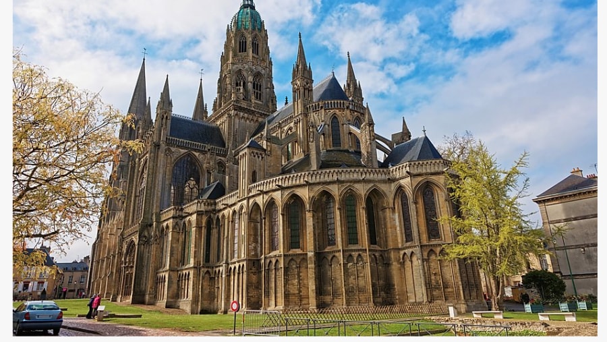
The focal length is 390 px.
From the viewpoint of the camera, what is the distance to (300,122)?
34531 millimetres

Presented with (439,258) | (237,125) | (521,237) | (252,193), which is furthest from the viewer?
(237,125)

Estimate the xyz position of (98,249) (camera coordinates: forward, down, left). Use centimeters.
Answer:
(5550, 1114, 2924)

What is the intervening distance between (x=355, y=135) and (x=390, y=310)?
16504 mm

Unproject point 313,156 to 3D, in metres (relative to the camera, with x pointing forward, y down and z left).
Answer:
(28.30, -1.03, -0.76)

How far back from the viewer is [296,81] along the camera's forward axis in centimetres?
3531

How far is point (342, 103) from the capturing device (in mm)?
35531

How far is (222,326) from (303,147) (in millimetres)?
19619

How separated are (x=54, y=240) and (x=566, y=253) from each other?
129 feet

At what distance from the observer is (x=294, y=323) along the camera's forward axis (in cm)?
1809

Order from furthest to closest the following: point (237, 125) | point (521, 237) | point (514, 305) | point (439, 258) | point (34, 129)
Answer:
point (237, 125), point (514, 305), point (439, 258), point (521, 237), point (34, 129)

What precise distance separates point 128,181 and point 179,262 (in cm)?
1750

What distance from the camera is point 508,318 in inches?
655

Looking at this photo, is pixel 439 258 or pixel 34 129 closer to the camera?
pixel 34 129

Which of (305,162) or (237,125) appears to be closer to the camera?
(305,162)

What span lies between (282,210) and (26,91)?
18359 millimetres

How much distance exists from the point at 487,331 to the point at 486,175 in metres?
10.1

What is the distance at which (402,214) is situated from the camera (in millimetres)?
25875

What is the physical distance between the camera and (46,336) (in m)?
11.8

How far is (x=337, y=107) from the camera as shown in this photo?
35.4 metres

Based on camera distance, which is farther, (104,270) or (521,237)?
(104,270)

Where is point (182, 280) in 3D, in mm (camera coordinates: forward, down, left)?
(33875, 9494, 10520)

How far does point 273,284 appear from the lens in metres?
26.2
